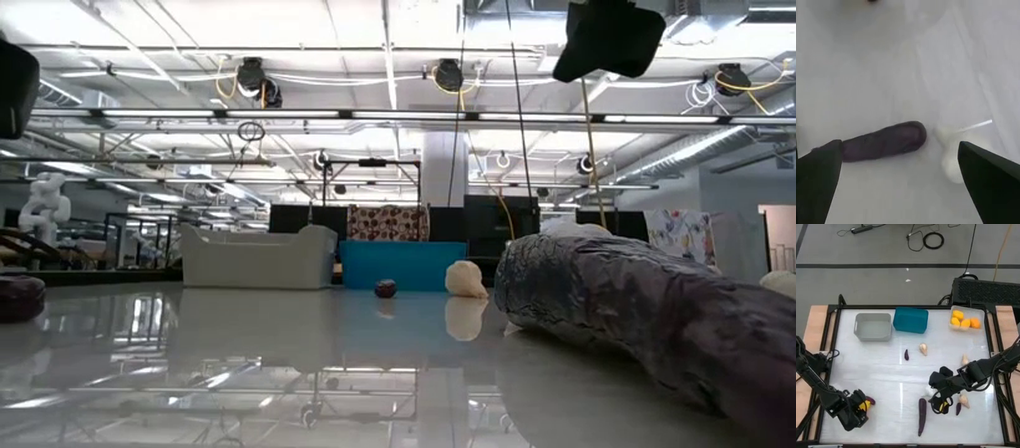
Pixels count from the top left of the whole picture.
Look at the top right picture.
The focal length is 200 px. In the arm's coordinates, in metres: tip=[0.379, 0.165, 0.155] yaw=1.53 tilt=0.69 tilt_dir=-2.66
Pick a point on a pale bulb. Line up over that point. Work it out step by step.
Pale bulb: pixel (951, 158)
Going straight down, the gripper lands at: (939, 154)
Gap right in the picture ≈ 0.013 m
Gap up in the picture ≈ -0.004 m
Picture right, in the arm's axes = (cos(yaw), sin(yaw)) = (cos(1.53), sin(1.53)) = (0.041, 0.999)
Picture up, in the arm's axes = (-sin(yaw), cos(yaw)) = (-0.999, 0.041)
Move = gap right * picture right + gap up * picture up = 0.013 * (0.041, 0.999) + (-0.004) * (-0.999, 0.041) = (0.005, 0.013) m
Target = tip + move = (0.379, 0.165) + (0.005, 0.013) = (0.384, 0.178) m
Length of the move = sqrt(0.005^2 + 0.013^2) = 0.014 m
Lined up to begin with (within 0.02 m)? 0.014 < 0.02, so yes
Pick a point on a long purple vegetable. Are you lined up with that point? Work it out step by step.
Long purple vegetable: pixel (883, 141)
Going straight down, the gripper lands at: (939, 154)
Gap right in the picture ≈ -0.058 m
Gap up in the picture ≈ 0.015 m
Picture right, in the arm's axes = (cos(yaw), sin(yaw)) = (cos(1.53), sin(1.53)) = (0.041, 0.999)
Picture up, in the arm's axes = (-sin(yaw), cos(yaw)) = (-0.999, 0.041)
Move = gap right * picture right + gap up * picture up = -0.058 * (0.041, 0.999) + 0.015 * (-0.999, 0.041) = (-0.017, -0.057) m
Target = tip + move = (0.379, 0.165) + (-0.017, -0.057) = (0.362, 0.108) m
Length of the move = sqrt((-0.017)^2 + (-0.057)^2) = 0.059 m
Lined up (within 0.02 m)? 0.059 >= 0.02, so no
